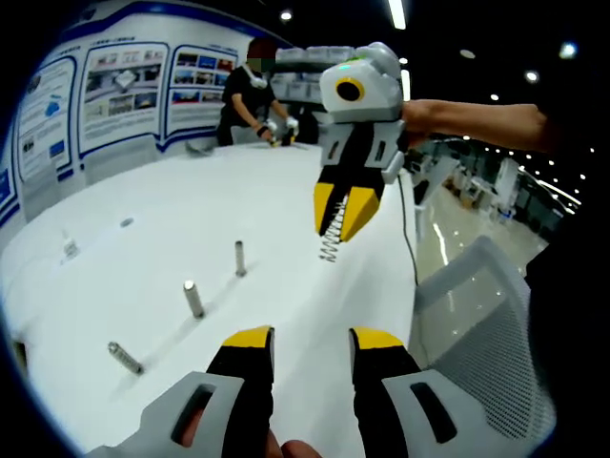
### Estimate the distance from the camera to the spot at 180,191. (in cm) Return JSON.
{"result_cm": 51.0}

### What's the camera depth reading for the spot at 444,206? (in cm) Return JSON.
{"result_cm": 354.0}

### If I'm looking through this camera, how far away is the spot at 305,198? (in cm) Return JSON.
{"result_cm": 57.8}

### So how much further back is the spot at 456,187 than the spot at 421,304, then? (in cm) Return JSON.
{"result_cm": 401.2}

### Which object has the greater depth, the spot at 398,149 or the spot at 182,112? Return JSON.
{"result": "spot at 182,112"}

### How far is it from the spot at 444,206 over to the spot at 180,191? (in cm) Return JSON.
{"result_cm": 446.9}

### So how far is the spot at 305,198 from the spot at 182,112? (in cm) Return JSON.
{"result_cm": 213.5}

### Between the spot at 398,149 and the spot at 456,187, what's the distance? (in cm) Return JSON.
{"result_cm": 583.2}

